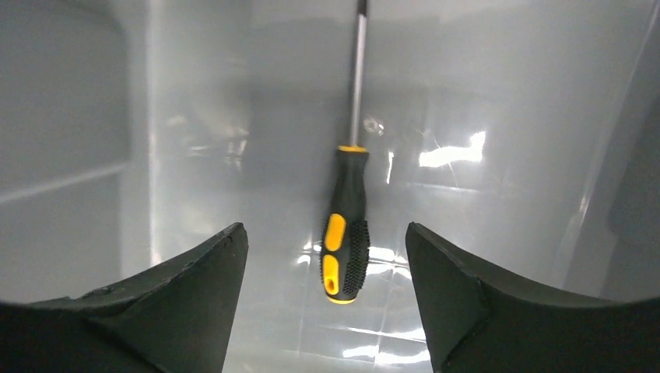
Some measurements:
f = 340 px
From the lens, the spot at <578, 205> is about seven inches away.
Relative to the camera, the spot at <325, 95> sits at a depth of seven inches.
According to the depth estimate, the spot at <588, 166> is seven inches from the camera.
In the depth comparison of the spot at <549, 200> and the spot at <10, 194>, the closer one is the spot at <10, 194>.
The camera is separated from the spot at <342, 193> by seven inches.
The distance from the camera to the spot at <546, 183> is seven inches.
